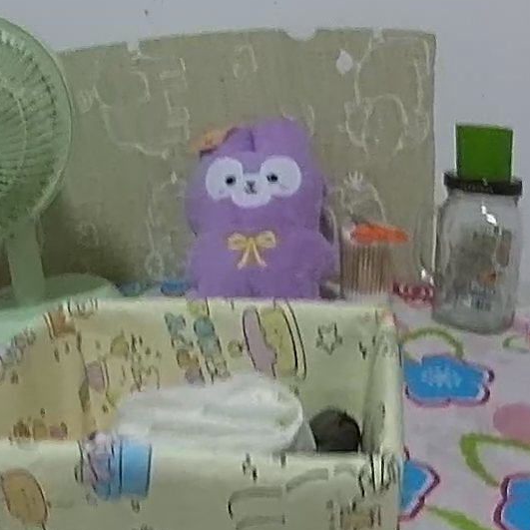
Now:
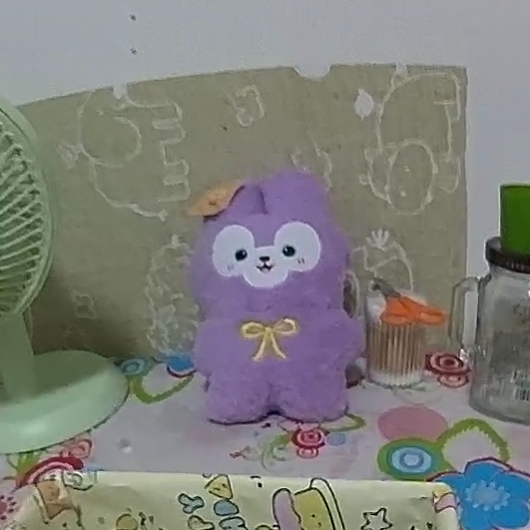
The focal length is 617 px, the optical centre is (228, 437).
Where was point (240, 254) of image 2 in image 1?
[229, 180]
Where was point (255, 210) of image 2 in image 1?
[245, 147]
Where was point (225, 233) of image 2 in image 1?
[217, 163]
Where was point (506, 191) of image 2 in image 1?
[461, 129]
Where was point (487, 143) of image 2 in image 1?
[453, 99]
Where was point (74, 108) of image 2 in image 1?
[91, 59]
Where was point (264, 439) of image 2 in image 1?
hidden
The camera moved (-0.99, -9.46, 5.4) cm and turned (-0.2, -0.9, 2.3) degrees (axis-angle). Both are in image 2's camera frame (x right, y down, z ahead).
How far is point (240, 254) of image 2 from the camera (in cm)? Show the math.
In image 1: (229, 180)
Lens distortion: too large to triangulate
Depth ≈ 49.5 cm
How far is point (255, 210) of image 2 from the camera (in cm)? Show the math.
In image 1: (245, 147)
Lens distortion: too large to triangulate
Depth ≈ 51.3 cm
